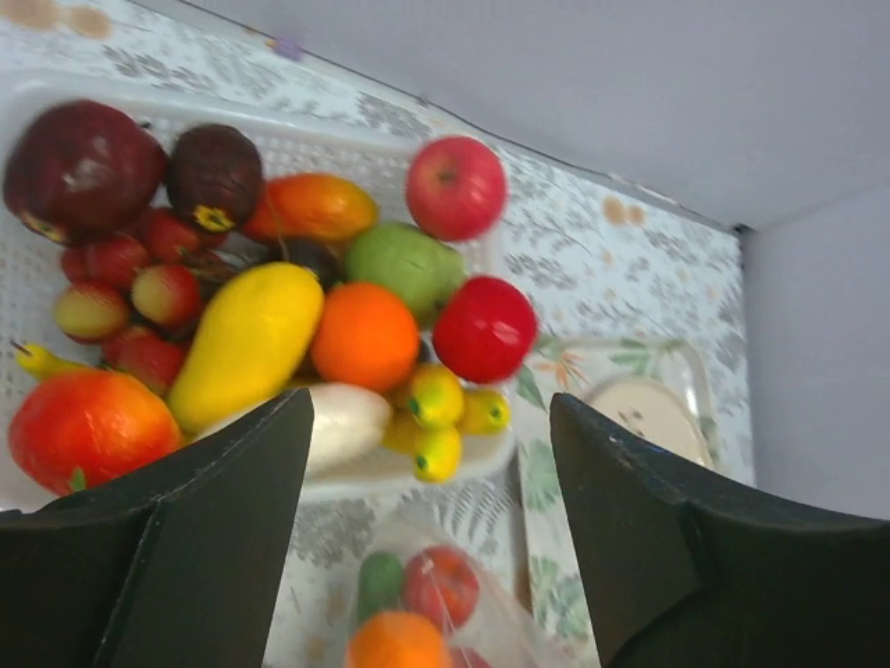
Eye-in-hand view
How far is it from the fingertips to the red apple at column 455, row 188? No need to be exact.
Around 27 cm.
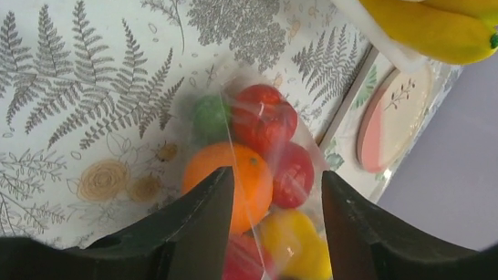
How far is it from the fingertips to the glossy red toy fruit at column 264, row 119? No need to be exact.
Around 14 cm.
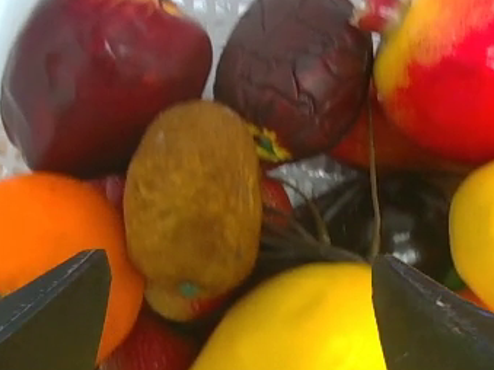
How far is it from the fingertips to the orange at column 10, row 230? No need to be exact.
Around 8 cm.
